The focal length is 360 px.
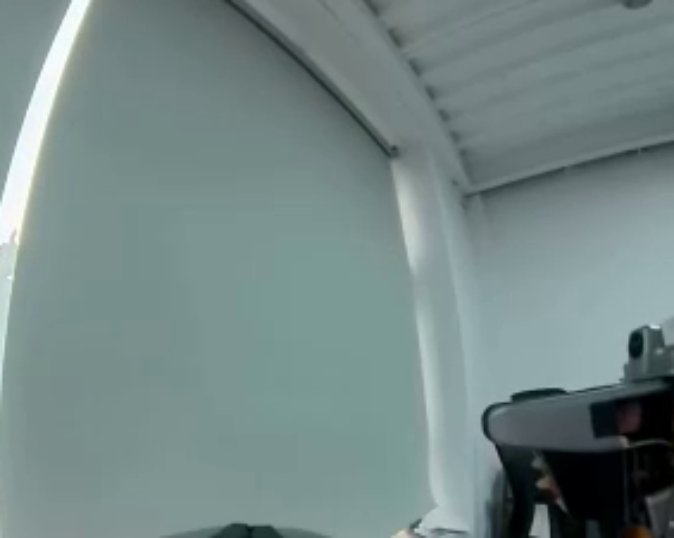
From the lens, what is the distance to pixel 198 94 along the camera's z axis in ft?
2.94

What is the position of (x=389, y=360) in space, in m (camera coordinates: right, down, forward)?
(0.218, 0.359, 1.436)

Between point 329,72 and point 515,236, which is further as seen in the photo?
point 515,236

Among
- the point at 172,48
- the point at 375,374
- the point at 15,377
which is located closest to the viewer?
the point at 15,377

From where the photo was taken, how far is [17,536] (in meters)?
0.27

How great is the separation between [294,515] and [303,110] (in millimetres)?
1374

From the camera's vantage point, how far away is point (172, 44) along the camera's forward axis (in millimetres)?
870

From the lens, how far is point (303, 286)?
1.05m

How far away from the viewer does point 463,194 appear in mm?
2932

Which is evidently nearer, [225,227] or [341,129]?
[225,227]

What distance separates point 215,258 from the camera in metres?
0.78

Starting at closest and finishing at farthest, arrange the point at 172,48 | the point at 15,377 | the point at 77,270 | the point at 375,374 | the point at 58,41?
the point at 15,377 → the point at 77,270 → the point at 58,41 → the point at 172,48 → the point at 375,374

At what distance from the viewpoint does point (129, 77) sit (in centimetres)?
70.9

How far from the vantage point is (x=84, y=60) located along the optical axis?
2.006ft

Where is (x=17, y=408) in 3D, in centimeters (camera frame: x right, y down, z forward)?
(-43.8, 17.8, 34.5)

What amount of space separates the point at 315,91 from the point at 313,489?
1.53 m

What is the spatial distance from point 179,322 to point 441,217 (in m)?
1.63

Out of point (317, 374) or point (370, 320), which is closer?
point (317, 374)

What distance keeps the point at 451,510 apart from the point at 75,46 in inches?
85.32

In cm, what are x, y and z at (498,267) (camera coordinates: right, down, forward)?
(120.5, -3.7, 273.6)

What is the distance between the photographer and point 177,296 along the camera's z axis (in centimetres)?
66.0

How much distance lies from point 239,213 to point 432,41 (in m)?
1.65

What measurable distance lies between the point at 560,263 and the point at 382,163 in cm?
152.6
